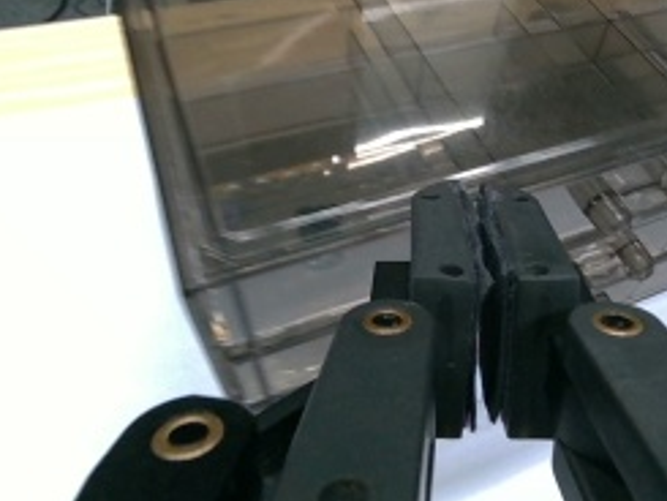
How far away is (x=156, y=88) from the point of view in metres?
0.152

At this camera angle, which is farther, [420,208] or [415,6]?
[415,6]

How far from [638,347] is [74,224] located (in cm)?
23.7

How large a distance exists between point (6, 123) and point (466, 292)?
10.69 inches

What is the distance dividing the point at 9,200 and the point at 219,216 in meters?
0.174

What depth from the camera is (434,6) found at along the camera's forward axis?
21.7cm

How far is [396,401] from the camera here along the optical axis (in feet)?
0.203

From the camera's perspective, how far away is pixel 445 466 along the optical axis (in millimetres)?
194

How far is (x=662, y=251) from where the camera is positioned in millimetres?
195

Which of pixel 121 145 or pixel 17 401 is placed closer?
pixel 17 401

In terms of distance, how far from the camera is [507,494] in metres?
0.189

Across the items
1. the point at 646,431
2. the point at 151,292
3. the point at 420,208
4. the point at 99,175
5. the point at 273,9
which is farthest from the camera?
the point at 99,175

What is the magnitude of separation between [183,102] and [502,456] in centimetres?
14.8

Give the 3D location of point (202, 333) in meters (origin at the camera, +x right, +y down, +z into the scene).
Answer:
(-0.027, 0.017, 0.131)

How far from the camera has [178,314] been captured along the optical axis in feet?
0.760

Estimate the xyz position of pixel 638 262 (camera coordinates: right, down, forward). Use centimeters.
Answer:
(9.9, 0.4, 17.9)

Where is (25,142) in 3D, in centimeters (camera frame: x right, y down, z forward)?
(-13.3, -4.8, 28.2)

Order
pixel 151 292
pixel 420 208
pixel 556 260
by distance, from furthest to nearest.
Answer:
pixel 151 292 > pixel 420 208 > pixel 556 260

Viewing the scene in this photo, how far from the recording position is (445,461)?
196mm

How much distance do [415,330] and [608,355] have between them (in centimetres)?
2.3

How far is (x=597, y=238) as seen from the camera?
165mm

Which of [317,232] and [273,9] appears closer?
[317,232]

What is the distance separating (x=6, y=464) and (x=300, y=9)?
0.173 metres
